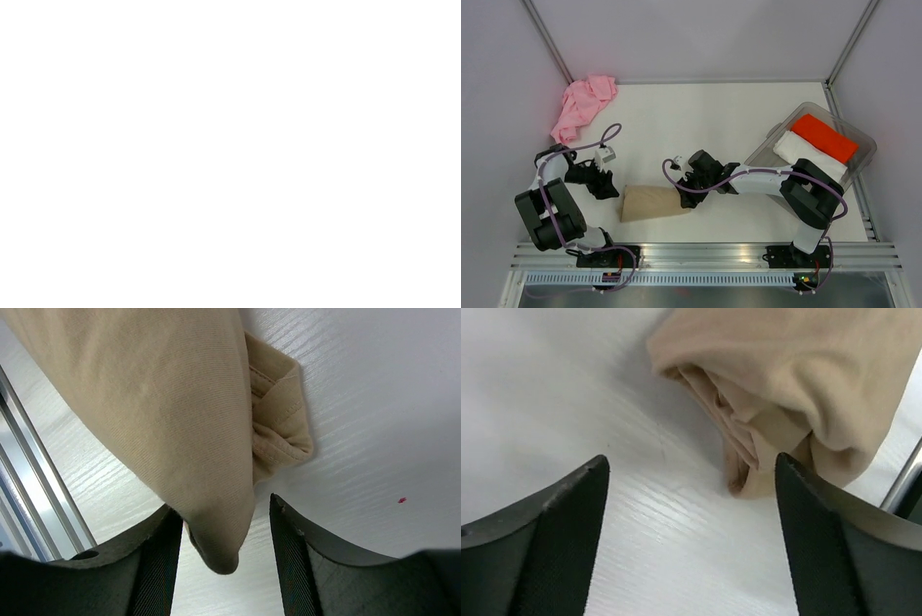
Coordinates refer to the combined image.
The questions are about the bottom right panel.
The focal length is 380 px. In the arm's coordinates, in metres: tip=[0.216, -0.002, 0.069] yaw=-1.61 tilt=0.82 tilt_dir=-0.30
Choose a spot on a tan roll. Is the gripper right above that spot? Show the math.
Tan roll: pixel (854, 325)
Where the gripper would land: (658, 438)
Gap right in the picture ≈ 0.074 m
Gap up in the picture ≈ 0.055 m
Picture right, in the arm's axes = (cos(yaw), sin(yaw)) = (cos(-1.61), sin(-1.61)) = (-0.039, -0.999)
Picture up, in the arm's axes = (-sin(yaw), cos(yaw)) = (0.999, -0.039)
Move = gap right · picture right + gap up · picture up = 0.074 · (-0.039, -0.999) + 0.055 · (0.999, -0.039) = (0.052, -0.076) m
New position = tip + move = (0.216, -0.002) + (0.052, -0.076) = (0.268, -0.078) m
Length of the move = √(0.052² + (-0.076)²) = 0.092 m
Lined up (within 0.02 m)? 0.092 ≥ 0.02, so no
